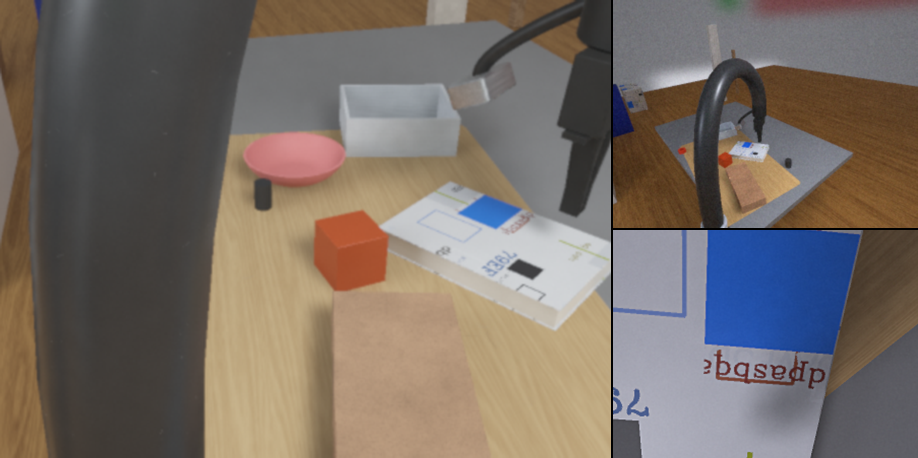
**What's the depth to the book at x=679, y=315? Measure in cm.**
12.1 centimeters

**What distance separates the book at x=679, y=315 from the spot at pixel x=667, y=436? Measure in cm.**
6.0 centimeters

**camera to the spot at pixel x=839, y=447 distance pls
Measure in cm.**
17.2 centimeters

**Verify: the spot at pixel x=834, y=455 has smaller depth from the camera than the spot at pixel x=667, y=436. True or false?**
false

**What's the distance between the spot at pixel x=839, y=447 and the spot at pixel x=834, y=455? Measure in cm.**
0.6 centimeters

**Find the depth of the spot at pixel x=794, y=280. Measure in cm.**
12.0 centimeters

